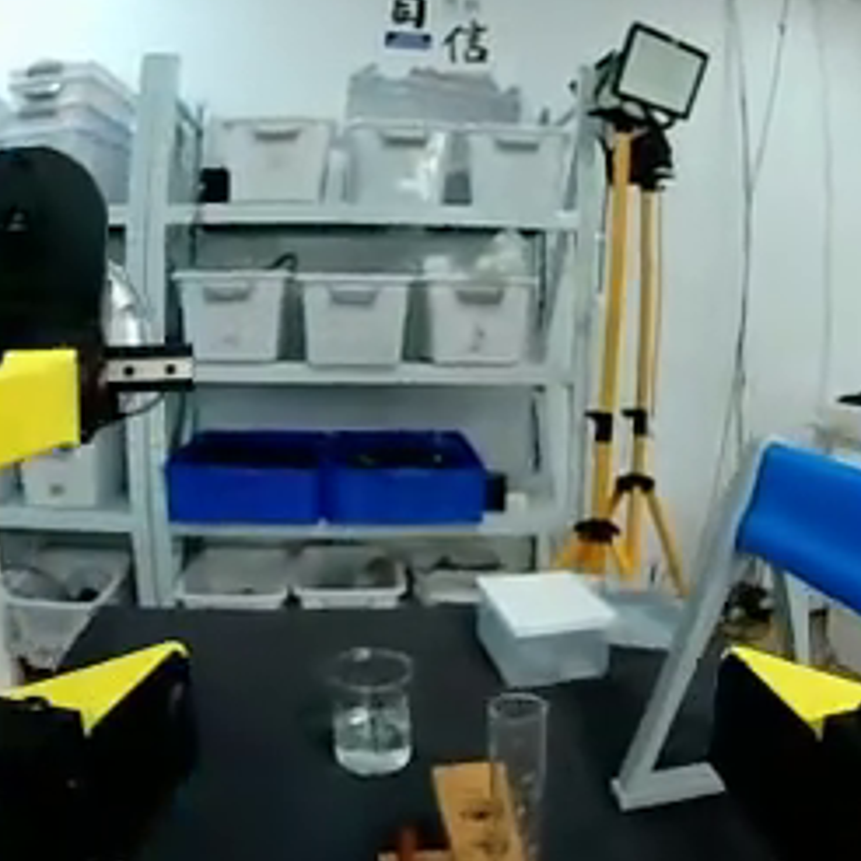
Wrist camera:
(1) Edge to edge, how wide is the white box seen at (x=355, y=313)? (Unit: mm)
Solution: 245 mm.
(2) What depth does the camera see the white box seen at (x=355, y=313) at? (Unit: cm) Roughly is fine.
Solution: 182 cm.
